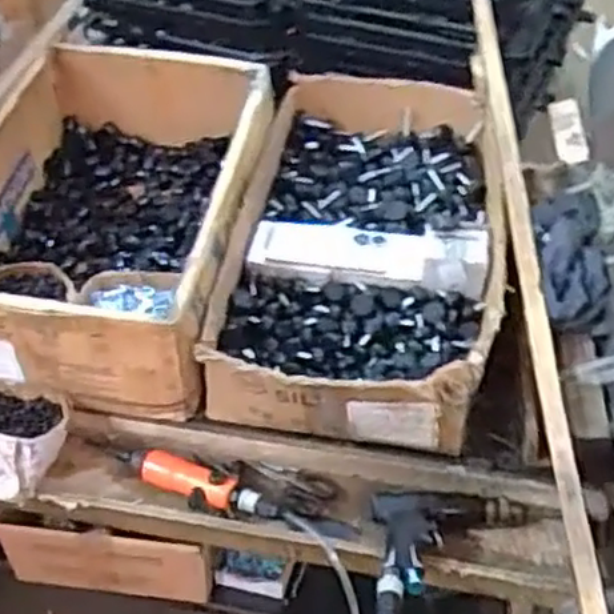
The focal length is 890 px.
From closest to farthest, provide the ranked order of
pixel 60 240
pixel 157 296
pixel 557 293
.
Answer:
pixel 557 293
pixel 157 296
pixel 60 240

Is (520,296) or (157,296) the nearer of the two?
(520,296)

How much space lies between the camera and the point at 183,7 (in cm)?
209.3

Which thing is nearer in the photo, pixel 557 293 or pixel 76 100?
pixel 557 293

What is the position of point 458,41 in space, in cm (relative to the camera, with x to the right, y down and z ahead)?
(30.3, -53.1, 188.0)

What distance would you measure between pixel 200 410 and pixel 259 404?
10.3cm

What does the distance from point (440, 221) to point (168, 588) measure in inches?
28.68

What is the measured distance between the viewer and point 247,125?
119.4 centimetres

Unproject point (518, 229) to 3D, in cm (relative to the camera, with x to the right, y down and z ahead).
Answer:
(24.6, -8.8, 107.2)

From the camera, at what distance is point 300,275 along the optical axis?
45.93 inches

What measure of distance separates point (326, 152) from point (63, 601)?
0.962 metres

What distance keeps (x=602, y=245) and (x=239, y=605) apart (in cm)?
83.8

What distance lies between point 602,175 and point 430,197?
0.241m

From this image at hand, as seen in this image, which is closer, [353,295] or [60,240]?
[353,295]

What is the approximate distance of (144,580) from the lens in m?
1.394

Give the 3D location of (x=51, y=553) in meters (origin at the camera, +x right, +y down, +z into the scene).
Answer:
(-0.410, 0.394, 1.367)

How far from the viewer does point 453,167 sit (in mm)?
1329

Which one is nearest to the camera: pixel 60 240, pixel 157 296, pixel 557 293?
pixel 557 293

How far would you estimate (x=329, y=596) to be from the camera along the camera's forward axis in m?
1.445

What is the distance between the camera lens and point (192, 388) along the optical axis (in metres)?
1.070

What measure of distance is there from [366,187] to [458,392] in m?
0.459

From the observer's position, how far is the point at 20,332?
3.297ft

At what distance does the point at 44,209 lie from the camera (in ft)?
4.267
